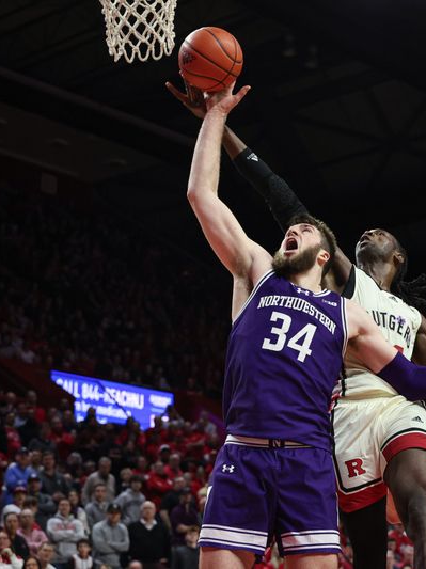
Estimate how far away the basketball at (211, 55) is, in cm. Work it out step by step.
Opposite edges: (210, 26), (210, 93)
Physical size ≈ 30.1 cm
Size in the image = 93 - 26 = 67 px
Focal length ≈ 1130 px
Distance = focal length * physical size / size in the image = 1130 * 30.1 / 67 = 507.7 cm
